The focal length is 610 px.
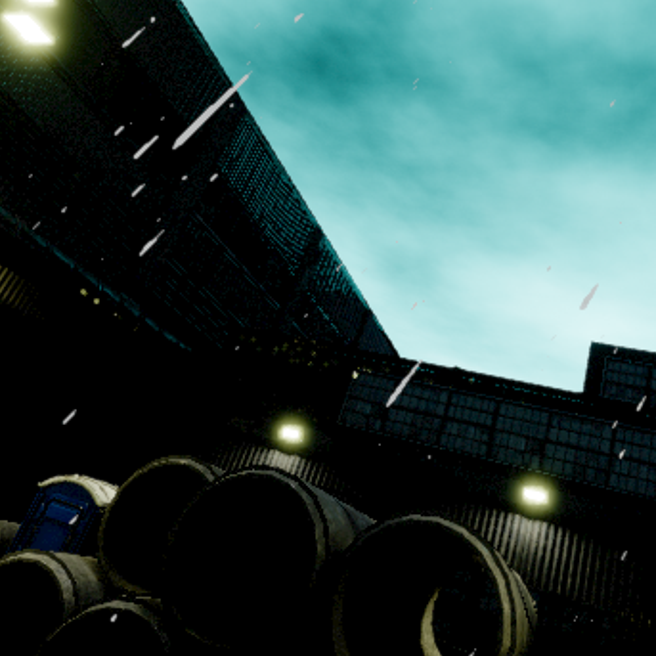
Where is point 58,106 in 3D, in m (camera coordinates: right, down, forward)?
(-6.14, -5.21, 14.99)

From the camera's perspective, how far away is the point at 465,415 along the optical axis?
14647mm

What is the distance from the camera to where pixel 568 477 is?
13.3m

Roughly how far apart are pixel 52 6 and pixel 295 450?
11734mm

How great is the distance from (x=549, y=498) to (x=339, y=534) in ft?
23.9

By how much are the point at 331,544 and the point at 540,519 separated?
747 cm

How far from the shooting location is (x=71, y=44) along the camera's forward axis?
15.1 meters

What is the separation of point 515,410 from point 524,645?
7.40m

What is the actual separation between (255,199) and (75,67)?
8.17 m

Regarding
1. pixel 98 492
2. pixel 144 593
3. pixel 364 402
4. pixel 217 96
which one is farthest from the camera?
pixel 217 96

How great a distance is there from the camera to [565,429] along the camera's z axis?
1368cm

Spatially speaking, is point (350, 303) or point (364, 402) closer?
point (364, 402)

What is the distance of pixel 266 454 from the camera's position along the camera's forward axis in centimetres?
1590

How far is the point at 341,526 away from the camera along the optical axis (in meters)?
7.79

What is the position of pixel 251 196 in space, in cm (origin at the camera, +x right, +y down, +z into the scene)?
(-259, -477, 2228)

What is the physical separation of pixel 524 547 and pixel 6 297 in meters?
12.7

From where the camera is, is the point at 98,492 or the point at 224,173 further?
the point at 224,173

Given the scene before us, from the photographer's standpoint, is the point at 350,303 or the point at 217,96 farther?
the point at 350,303

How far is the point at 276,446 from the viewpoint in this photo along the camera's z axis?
15899 millimetres

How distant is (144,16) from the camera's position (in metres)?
16.5

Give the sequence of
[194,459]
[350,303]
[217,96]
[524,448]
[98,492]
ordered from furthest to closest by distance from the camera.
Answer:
[350,303] > [217,96] > [524,448] > [98,492] > [194,459]

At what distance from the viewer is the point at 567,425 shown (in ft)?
45.0

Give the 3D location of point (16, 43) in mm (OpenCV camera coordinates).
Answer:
(-6547, -6149, 13807)
